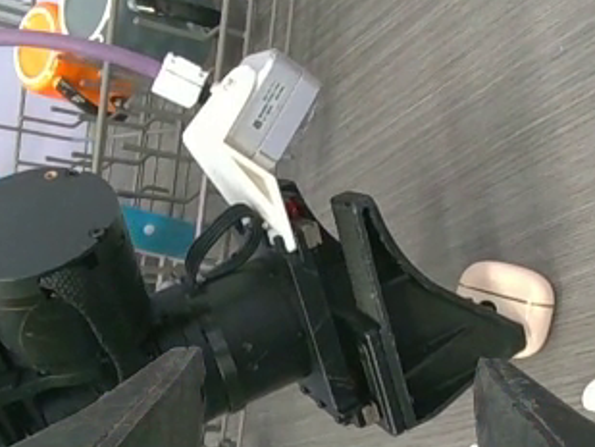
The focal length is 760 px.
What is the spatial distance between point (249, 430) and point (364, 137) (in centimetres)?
24.0

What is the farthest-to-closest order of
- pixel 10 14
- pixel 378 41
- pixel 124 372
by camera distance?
1. pixel 10 14
2. pixel 378 41
3. pixel 124 372

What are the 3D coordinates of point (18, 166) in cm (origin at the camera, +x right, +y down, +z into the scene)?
(-32.2, -6.4, 90.3)

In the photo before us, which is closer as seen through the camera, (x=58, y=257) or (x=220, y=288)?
(x=58, y=257)

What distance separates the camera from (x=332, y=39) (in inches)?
21.38

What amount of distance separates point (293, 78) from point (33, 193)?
4.05 inches

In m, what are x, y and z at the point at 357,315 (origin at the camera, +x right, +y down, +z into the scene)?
(0.024, 0.037, 0.299)

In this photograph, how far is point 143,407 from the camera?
11.3 centimetres

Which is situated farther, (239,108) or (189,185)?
(189,185)

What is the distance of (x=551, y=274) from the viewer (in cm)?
36.4

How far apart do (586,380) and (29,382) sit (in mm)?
241

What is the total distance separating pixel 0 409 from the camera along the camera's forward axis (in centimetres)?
26.1

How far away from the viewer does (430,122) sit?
45.0 centimetres

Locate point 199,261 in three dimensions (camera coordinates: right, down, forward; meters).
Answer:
(-0.039, 0.016, 0.307)

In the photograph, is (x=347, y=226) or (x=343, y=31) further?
(x=343, y=31)

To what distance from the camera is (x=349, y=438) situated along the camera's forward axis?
1.558 feet

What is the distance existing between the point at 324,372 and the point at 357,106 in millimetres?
253

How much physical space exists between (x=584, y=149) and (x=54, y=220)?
246 millimetres

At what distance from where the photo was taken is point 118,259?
247 mm

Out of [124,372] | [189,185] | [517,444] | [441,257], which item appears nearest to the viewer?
[517,444]

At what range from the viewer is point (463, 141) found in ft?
1.400

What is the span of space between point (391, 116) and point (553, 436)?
1.301 ft

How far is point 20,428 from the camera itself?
26.7 cm
